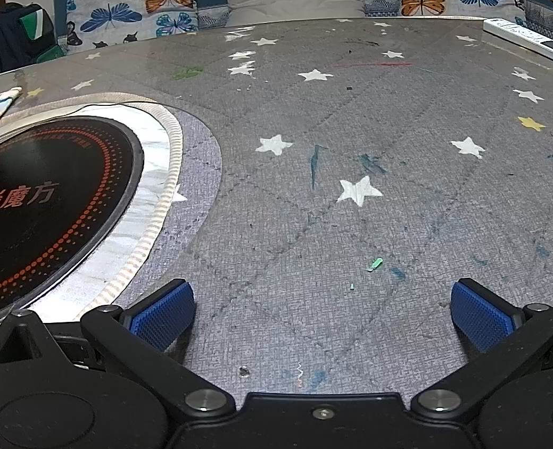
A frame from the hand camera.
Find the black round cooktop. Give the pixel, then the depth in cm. (15, 217), 22.0 centimetres
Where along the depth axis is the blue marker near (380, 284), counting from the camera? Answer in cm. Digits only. Not in frame
